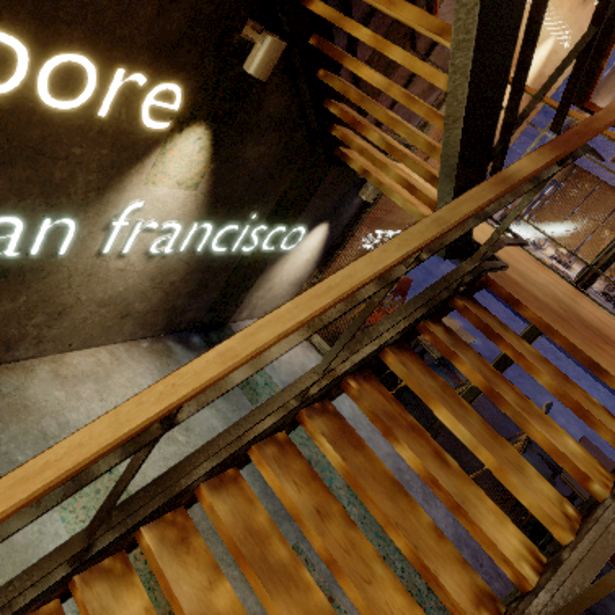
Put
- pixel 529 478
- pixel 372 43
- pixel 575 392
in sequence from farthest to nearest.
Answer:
pixel 575 392
pixel 529 478
pixel 372 43

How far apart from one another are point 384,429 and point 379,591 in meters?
0.66

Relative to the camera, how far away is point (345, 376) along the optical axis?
284cm

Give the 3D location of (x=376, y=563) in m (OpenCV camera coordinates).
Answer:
(0.27, 1.06, 2.50)

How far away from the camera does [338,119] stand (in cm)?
383

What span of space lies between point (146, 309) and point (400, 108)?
115 inches

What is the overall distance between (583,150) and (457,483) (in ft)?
6.09

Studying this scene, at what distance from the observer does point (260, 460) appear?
2.55m

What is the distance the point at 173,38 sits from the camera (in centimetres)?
255

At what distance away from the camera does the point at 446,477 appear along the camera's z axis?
2.70 metres

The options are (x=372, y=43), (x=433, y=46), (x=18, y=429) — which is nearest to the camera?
(x=372, y=43)

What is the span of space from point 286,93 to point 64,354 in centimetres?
260

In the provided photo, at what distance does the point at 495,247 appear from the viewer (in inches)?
128

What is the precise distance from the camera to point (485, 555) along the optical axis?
17.3 ft

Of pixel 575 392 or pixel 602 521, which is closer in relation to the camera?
pixel 602 521

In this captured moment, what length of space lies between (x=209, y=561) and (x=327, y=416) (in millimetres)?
842

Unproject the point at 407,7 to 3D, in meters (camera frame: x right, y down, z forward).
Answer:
(0.43, -1.30, 2.16)

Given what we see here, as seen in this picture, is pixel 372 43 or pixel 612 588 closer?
pixel 612 588

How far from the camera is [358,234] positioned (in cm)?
620

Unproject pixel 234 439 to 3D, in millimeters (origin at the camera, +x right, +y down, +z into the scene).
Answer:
(-335, 555, 2367)

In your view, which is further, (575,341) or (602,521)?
(575,341)

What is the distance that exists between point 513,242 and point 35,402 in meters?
3.32

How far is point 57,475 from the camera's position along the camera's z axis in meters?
1.43
